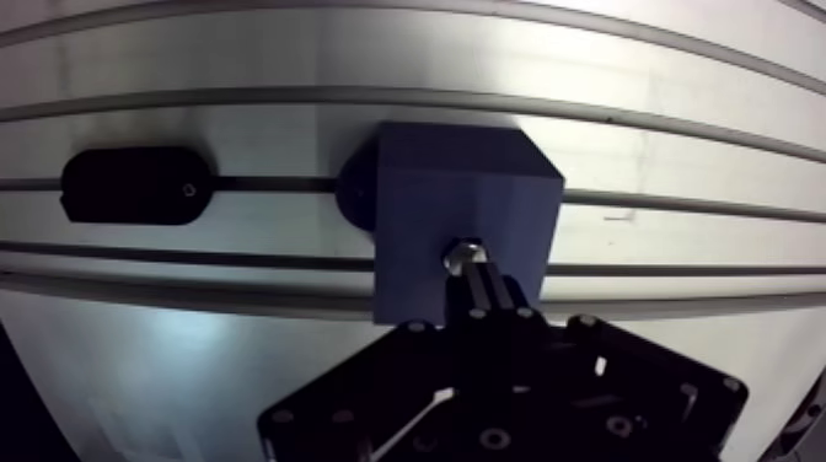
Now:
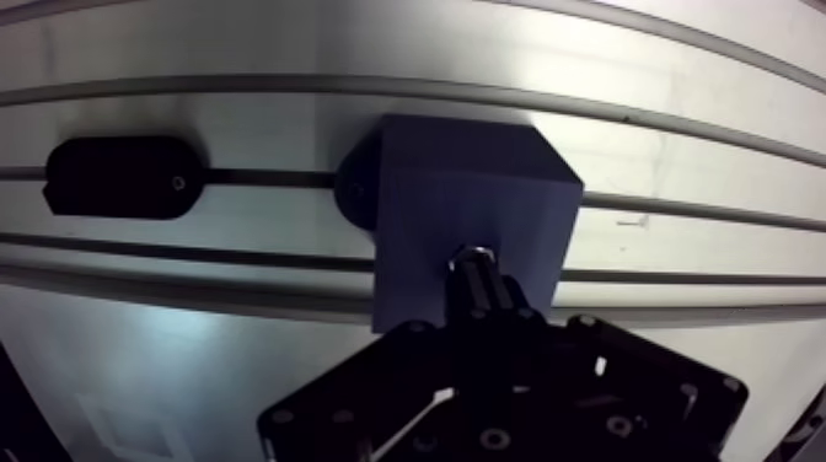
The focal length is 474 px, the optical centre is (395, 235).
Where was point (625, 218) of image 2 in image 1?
[611, 213]
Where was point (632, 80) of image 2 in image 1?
[612, 82]
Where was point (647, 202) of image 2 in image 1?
[632, 197]
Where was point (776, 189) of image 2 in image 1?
[759, 182]
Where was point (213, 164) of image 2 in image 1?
[221, 171]
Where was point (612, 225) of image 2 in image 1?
[599, 220]
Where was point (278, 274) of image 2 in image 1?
[284, 276]
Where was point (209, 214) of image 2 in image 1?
[218, 219]
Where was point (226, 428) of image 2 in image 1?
[235, 428]
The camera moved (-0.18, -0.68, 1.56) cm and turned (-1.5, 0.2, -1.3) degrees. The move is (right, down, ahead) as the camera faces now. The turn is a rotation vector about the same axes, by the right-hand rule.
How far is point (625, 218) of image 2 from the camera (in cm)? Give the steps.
Match in image 1: (611, 213)
Lens distortion: too large to triangulate
Depth by eye ≈ 24.6 cm
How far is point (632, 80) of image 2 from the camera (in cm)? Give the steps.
Match in image 1: (612, 82)
Lens distortion: too large to triangulate
Depth by eye ≈ 20.7 cm
